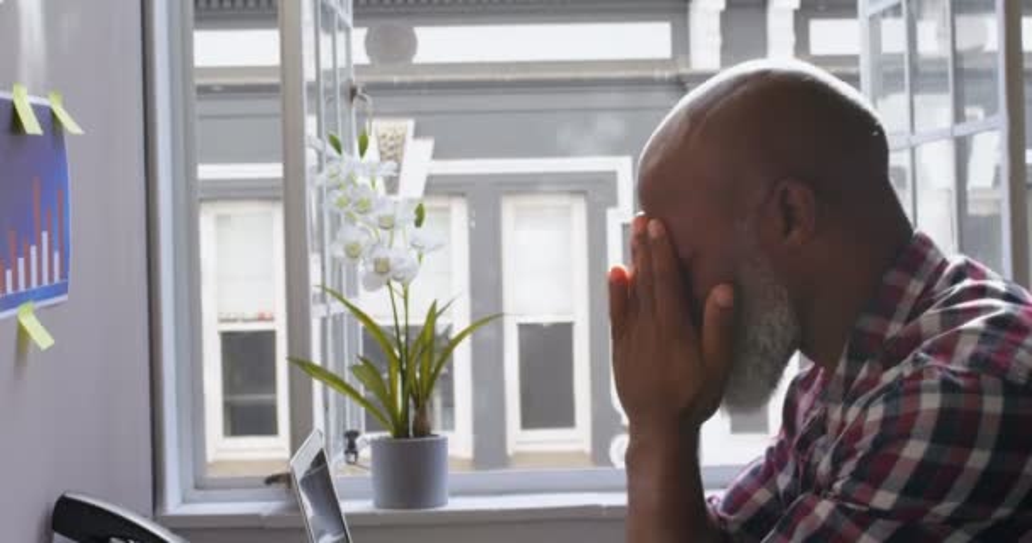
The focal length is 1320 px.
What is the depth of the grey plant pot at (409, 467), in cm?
233.2
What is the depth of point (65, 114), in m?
1.727
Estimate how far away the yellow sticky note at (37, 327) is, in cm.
160.0
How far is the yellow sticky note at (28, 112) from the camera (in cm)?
157.2
